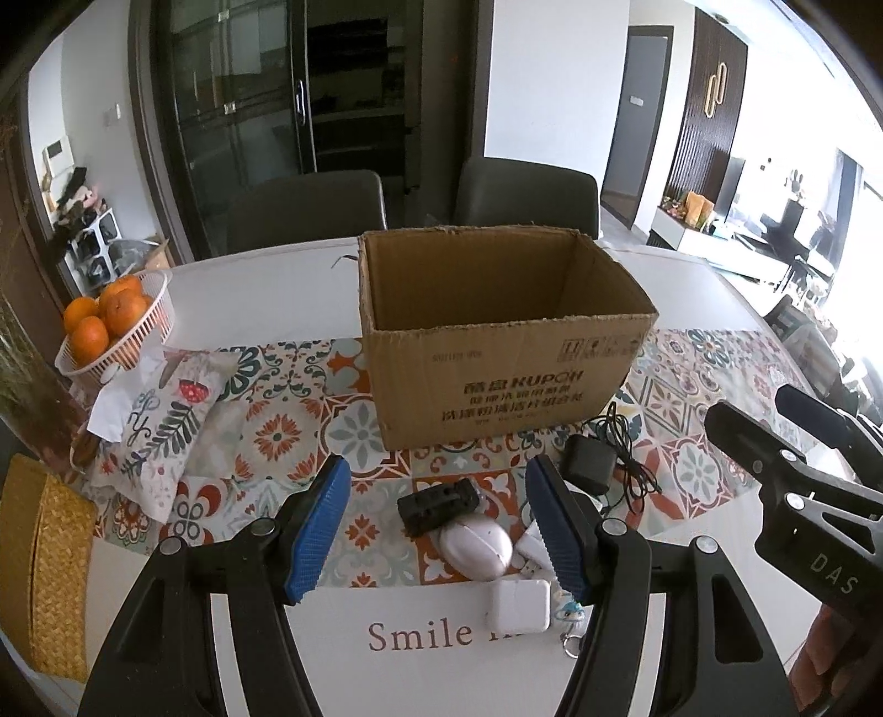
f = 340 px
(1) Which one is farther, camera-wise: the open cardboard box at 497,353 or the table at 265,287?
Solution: table
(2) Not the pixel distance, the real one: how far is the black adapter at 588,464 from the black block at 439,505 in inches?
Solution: 5.5
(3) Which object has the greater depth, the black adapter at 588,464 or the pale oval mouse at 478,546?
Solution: black adapter
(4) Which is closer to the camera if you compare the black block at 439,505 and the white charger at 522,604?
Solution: white charger
